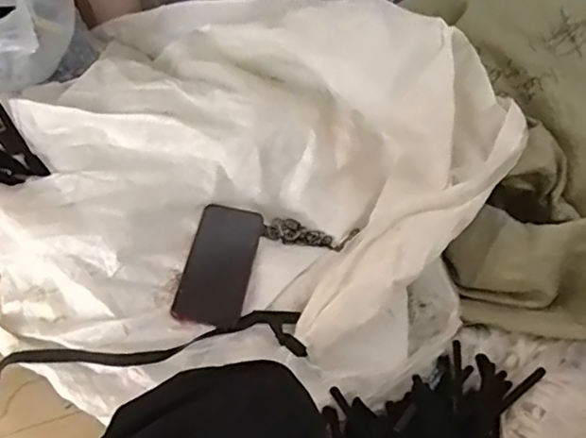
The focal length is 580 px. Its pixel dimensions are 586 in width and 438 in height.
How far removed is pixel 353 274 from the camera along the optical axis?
25.49 inches

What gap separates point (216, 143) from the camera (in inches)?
29.33

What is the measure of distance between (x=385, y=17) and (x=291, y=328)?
39.9cm

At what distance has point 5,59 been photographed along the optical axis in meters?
0.84

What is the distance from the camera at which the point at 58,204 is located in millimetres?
697

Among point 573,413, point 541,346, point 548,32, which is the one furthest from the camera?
point 548,32

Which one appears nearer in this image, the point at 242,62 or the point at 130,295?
the point at 130,295

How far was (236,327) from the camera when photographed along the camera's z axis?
2.114ft

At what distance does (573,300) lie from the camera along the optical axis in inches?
27.22

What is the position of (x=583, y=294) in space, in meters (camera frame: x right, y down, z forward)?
(0.339, 0.089, 0.679)

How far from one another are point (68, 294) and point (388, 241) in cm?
36.9

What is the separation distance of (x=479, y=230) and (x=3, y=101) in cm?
64.2

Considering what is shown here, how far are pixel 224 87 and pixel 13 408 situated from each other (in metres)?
0.49

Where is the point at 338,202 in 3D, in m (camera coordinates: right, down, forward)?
(0.061, -0.022, 0.768)

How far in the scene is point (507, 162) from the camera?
0.68m

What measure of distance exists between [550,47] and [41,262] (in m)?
0.75

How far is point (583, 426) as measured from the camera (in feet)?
2.05

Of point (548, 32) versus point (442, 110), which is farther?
point (548, 32)

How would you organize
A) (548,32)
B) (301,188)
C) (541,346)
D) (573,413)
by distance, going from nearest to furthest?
(573,413), (541,346), (301,188), (548,32)

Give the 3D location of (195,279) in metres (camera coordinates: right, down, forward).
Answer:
(-0.114, 0.071, 0.677)

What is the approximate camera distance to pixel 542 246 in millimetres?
670

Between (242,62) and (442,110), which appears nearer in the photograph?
(442,110)

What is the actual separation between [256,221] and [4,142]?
356 millimetres
